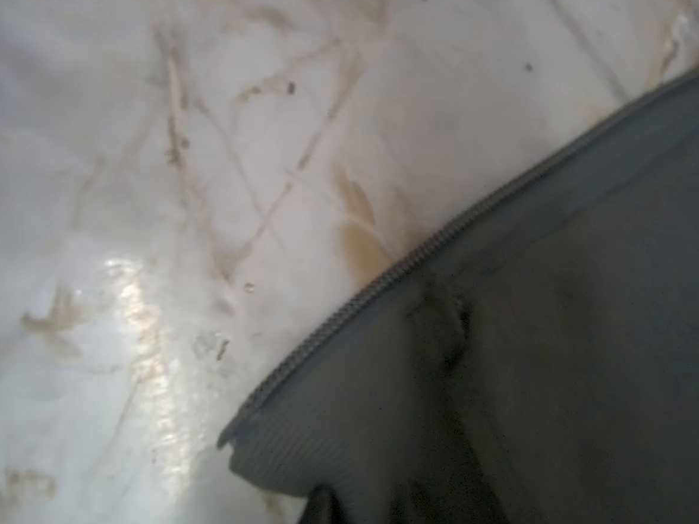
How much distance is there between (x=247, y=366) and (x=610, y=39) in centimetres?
13.4

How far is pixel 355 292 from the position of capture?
10.1cm

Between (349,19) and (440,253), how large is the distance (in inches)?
2.44

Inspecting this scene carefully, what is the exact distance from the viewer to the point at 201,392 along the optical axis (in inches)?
3.71

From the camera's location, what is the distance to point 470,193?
0.352 ft

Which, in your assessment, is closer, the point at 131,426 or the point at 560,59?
the point at 131,426

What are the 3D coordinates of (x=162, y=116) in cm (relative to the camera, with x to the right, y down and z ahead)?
(-4.4, -3.2, 9.9)

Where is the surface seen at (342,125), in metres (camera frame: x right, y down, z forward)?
(-0.002, -0.033, 0.104)

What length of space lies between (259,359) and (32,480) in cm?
5.3

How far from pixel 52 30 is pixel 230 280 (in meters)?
0.067

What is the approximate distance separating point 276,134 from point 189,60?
0.085 ft

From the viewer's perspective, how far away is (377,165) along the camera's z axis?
4.12 inches

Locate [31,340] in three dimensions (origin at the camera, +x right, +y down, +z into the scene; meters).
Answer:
(-0.070, 0.016, 0.091)

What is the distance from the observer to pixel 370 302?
0.328ft

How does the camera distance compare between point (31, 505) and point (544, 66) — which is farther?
point (544, 66)

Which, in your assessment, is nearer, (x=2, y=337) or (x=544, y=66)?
(x=2, y=337)

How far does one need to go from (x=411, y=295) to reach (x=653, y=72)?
0.099 m

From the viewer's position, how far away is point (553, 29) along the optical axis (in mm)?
115

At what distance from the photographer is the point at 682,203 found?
11.1cm

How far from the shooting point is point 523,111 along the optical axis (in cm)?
11.2

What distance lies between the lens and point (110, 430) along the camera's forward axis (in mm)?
91
